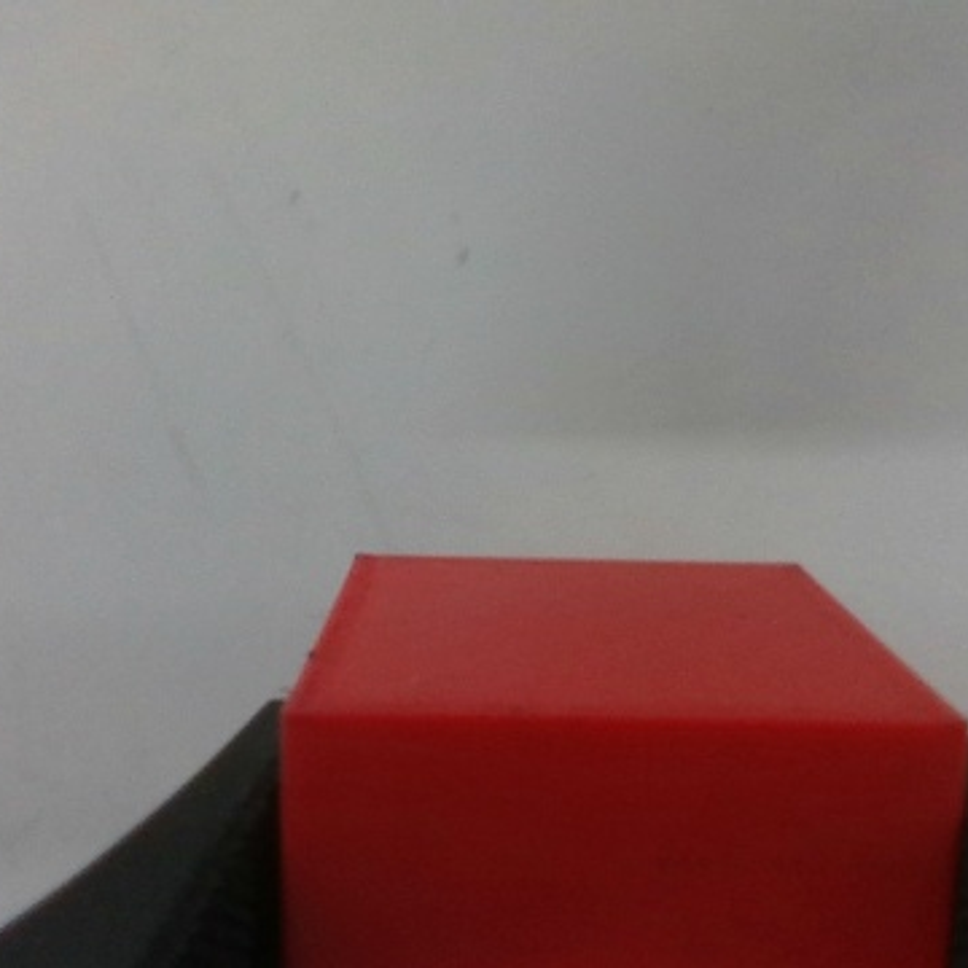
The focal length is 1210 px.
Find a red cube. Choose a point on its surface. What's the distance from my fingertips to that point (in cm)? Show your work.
Where the fingertips would meet: at (587, 806), depth ≈ 11.9 cm
Red cube: at (622, 764), depth ≈ 9.7 cm
Forward = object depth - fingertip depth = 9.7 - 11.9 = -2.2 cm
Right of the fingertips ≈ 0.2 cm
Down from the fingertips ≈ -0.9 cm
Total distance = √(forward² + right² + down²) = √((-2.2)² + 0.2² + (-0.9)²) = 2.4 cm
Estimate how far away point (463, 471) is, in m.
0.207
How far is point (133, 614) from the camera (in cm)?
21.2
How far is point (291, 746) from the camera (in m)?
0.098
